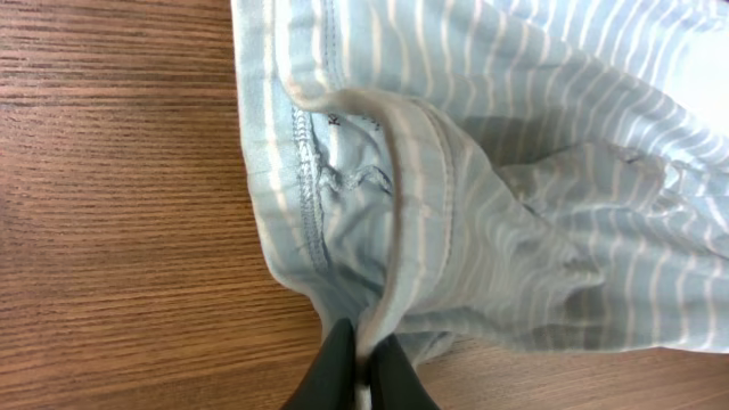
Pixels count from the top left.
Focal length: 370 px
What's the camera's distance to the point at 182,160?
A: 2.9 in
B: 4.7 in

B

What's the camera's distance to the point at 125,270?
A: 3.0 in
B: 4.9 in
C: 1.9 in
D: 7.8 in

B

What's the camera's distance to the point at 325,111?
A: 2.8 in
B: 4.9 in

B

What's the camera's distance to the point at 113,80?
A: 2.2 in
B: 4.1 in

B

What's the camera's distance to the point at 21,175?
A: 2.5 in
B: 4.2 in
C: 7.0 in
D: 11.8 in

B

